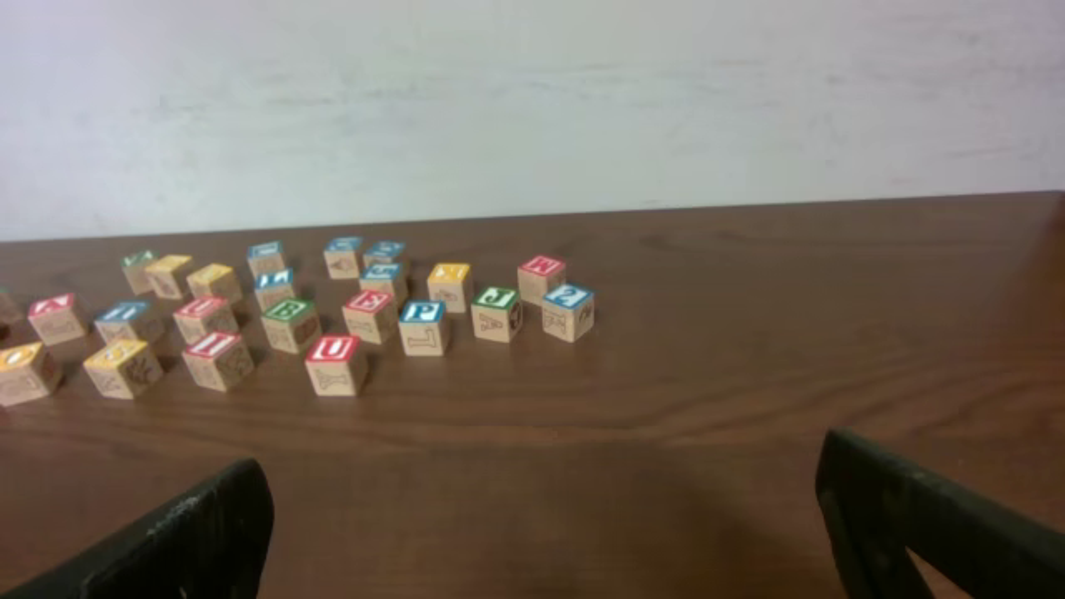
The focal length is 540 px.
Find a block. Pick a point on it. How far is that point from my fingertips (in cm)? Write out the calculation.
Where the fingertips would meet: at (525, 495), depth ≈ 9.5 cm
Block: at (338, 366), depth ≈ 36.0 cm
Forward = object depth − fingertip depth = 36.0 − 9.5 = 26.5 cm
Right of the fingertips ≈ -12.6 cm
Down from the fingertips ≈ 1.2 cm
Total distance = √(forward² + right² + down²) = √(26.5² + (-12.6)² + 1.2²) = 29.4 cm
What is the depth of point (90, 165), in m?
0.610
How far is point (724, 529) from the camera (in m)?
0.268
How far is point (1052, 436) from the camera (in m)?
0.303
